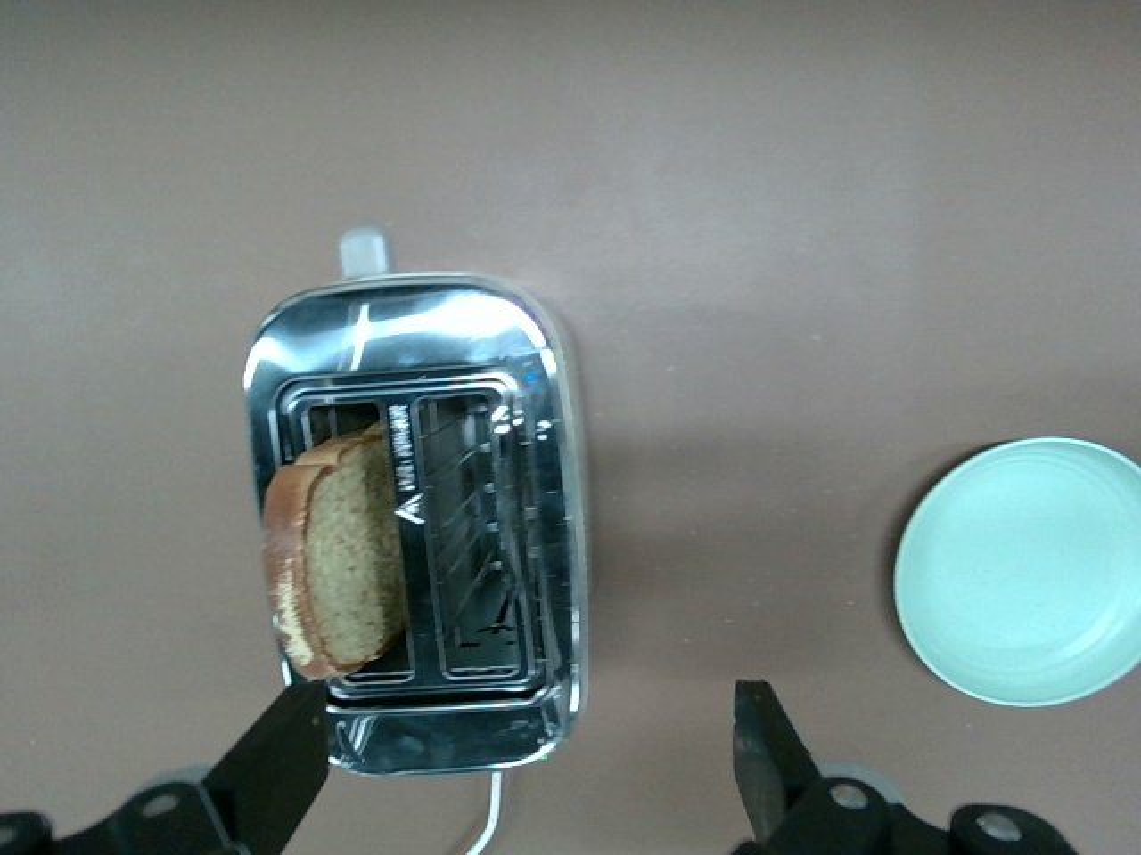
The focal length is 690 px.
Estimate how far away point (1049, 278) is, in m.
0.479
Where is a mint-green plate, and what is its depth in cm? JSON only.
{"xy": [1020, 551], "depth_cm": 50.1}
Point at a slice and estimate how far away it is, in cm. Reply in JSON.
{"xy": [334, 565], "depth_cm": 30.4}
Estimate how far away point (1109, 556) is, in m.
0.497
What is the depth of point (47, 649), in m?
0.540
